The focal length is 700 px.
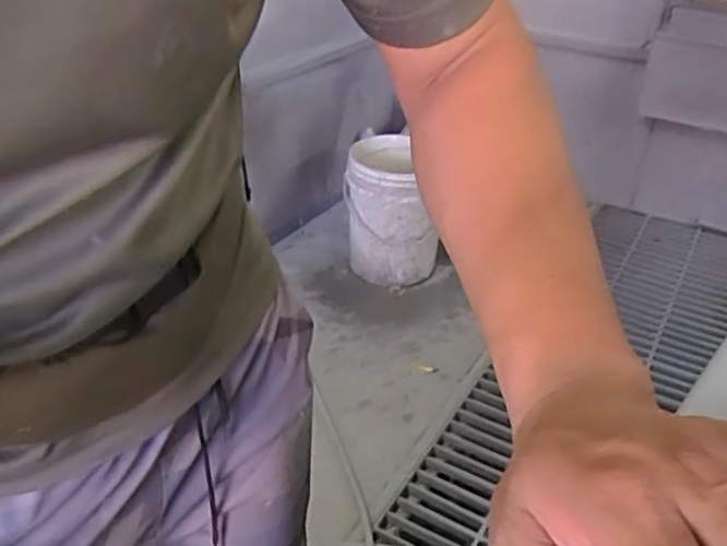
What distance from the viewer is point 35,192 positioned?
0.299m

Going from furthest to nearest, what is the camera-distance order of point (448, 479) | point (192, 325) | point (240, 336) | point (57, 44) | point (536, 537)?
point (448, 479), point (240, 336), point (192, 325), point (57, 44), point (536, 537)

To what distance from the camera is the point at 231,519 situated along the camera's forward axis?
577 millimetres

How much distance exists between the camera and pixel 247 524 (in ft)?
1.920

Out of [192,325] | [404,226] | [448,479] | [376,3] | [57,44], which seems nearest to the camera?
[57,44]

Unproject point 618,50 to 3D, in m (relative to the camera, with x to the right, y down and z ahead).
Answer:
(0.694, -0.605, 1.907)

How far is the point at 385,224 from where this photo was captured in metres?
1.818

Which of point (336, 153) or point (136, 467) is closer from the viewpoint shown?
point (136, 467)

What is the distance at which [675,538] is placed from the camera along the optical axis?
17.7cm

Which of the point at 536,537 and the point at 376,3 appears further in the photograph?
the point at 376,3

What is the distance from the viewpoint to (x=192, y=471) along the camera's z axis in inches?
20.64

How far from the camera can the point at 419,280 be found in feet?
6.383

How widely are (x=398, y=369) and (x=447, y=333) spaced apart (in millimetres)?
174

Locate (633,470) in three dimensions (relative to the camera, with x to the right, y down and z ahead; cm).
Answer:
(7.6, 5.6, 19.8)

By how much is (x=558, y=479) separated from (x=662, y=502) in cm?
3.2

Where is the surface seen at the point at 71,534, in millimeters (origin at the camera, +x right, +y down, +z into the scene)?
(-187, 167, 448)

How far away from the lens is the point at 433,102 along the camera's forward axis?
377 mm

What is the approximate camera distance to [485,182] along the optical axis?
1.121ft

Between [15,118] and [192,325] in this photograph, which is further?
[192,325]

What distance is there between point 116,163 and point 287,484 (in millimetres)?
371

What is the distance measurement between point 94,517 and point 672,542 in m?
0.387

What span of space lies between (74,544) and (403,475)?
1.033 metres

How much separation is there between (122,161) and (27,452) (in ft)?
0.728
